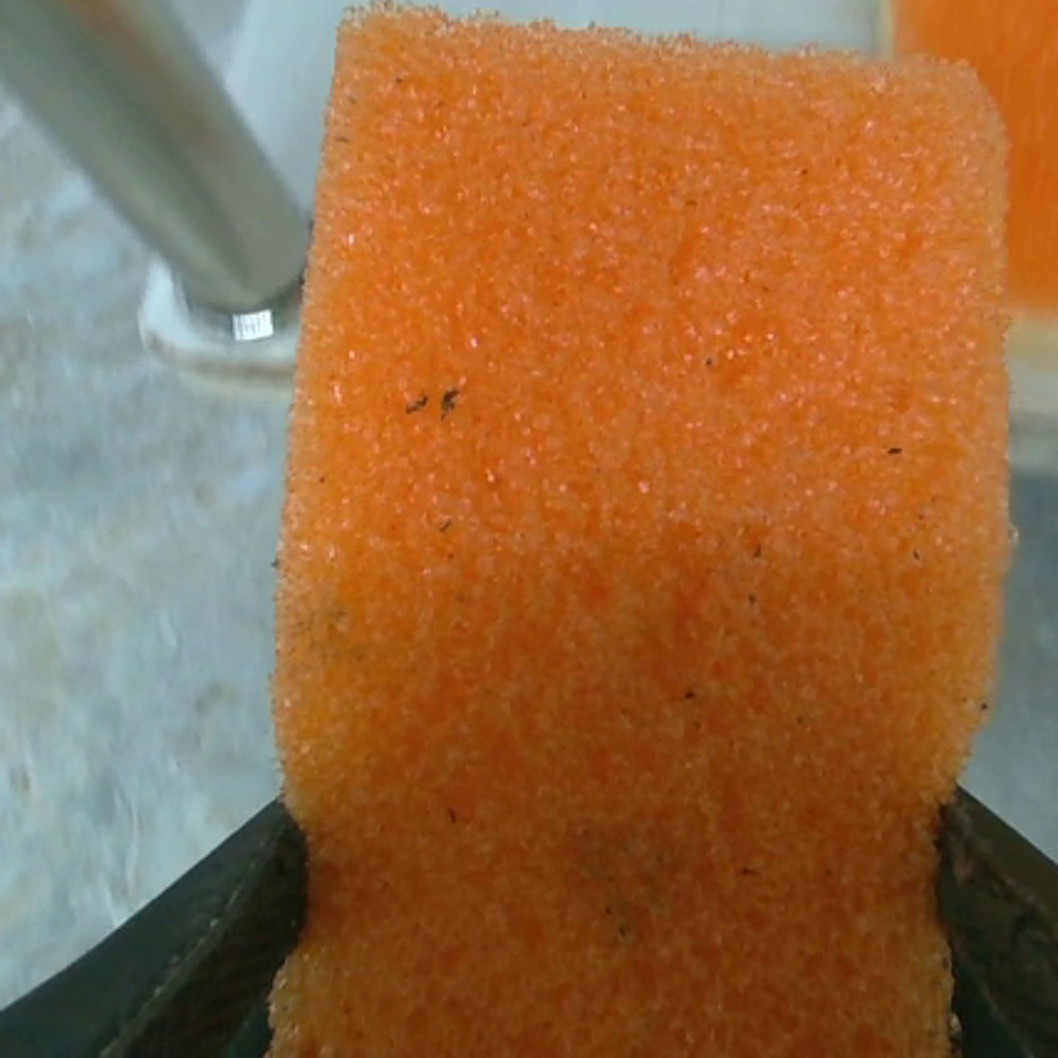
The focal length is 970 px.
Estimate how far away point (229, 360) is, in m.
0.170
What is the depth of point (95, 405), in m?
0.245
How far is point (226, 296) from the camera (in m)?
0.167
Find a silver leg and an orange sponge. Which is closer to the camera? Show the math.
Silver leg: at (75, 92), depth ≈ 12.3 cm
Orange sponge: at (642, 566), depth ≈ 8.2 cm
Compare the depths: 8.2 < 12.3
Closer: orange sponge
